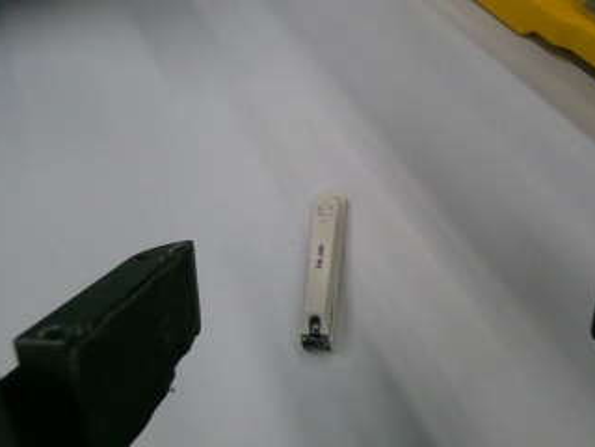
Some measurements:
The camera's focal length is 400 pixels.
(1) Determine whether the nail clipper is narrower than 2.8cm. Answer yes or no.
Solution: yes
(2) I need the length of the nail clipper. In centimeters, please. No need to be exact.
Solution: 7cm
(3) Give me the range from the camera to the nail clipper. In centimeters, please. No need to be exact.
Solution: 16cm
